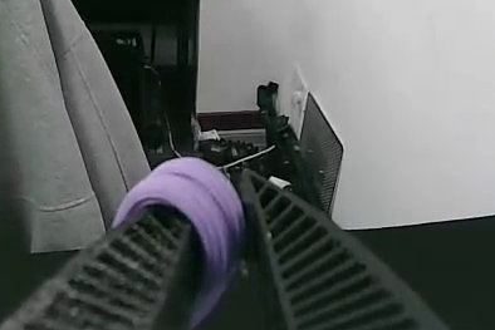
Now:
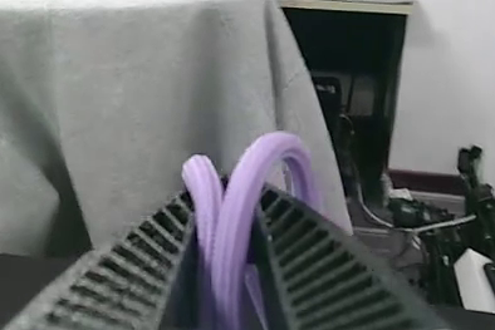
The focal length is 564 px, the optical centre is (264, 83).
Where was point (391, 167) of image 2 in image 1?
[198, 111]
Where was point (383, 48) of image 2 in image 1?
out of view
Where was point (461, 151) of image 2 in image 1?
[259, 88]
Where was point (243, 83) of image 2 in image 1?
[20, 53]
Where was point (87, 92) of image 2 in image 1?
out of view
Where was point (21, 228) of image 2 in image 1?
out of view
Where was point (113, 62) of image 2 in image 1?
out of view
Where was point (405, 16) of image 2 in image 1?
out of view
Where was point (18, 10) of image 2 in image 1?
out of view
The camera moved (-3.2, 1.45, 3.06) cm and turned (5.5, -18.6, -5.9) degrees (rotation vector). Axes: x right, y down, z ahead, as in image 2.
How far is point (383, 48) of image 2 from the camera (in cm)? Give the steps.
In image 1: out of view, so can't triangulate
Estimated depth ≈ 188.8 cm
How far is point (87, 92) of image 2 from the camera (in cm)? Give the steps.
In image 1: out of view, so can't triangulate
Estimated depth ≈ 68.4 cm
